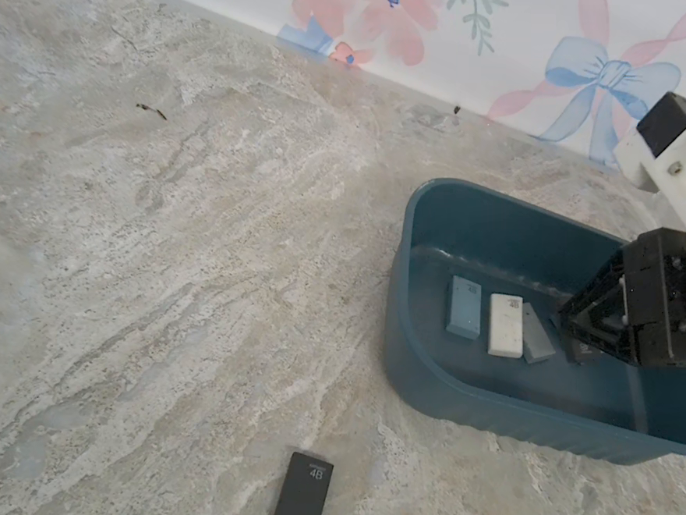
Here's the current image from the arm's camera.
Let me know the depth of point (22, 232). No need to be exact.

Approximately 0.34 m.

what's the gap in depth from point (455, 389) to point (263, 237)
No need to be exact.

0.10 m, approximately.

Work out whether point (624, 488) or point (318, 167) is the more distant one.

Looks like point (318, 167).

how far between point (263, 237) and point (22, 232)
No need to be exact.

About 0.14 m apart.

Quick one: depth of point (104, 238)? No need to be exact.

About 0.35 m.

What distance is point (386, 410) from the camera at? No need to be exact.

0.34 m, roughly.

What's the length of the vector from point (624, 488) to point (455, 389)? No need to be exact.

Straight line: 0.18 m.

